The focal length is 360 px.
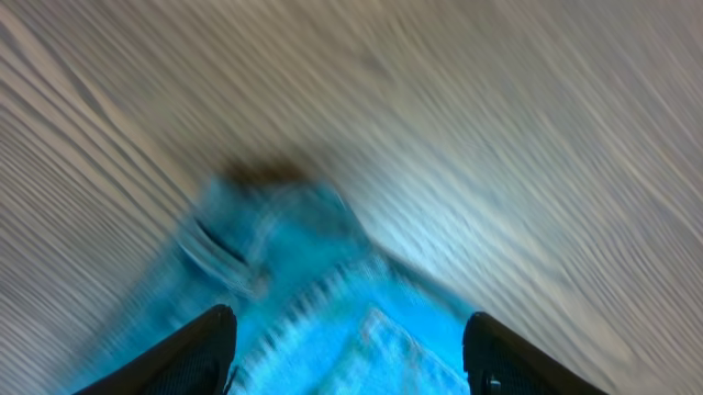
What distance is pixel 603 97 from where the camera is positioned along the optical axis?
0.742 ft

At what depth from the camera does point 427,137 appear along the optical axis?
21.1cm

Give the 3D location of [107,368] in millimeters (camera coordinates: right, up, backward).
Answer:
(-136, -94, -195)

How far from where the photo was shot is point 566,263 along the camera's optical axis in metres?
0.23

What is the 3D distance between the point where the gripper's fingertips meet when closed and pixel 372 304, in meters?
0.12

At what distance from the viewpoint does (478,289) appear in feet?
0.73

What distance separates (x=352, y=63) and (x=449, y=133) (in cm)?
7.0

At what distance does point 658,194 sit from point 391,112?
0.19 metres

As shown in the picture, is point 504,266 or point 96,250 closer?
point 96,250

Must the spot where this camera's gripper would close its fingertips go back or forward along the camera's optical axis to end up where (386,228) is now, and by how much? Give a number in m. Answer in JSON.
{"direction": "forward", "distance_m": 0.116}

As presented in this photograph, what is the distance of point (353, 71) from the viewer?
0.20 m

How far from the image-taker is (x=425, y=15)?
205mm

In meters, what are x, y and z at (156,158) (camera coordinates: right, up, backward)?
(-0.105, 0.021, -0.190)

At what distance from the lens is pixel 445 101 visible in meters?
0.21

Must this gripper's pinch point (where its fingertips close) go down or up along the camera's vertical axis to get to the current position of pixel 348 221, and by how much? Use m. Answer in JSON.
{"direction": "up", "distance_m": 0.021}

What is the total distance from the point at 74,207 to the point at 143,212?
3.4 cm

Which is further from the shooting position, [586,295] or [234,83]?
[586,295]

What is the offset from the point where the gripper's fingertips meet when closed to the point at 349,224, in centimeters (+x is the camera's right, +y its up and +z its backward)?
(-0.1, 1.9, -11.3)

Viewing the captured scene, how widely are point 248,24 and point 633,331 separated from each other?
0.32 m

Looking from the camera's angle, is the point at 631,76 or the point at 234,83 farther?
the point at 631,76

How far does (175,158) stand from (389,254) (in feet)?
0.43

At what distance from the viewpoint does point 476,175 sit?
0.713 feet

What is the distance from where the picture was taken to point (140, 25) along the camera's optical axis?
184 mm

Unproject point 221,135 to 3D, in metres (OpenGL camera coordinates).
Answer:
(-0.072, 0.034, -0.194)

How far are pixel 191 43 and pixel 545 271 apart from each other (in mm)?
251
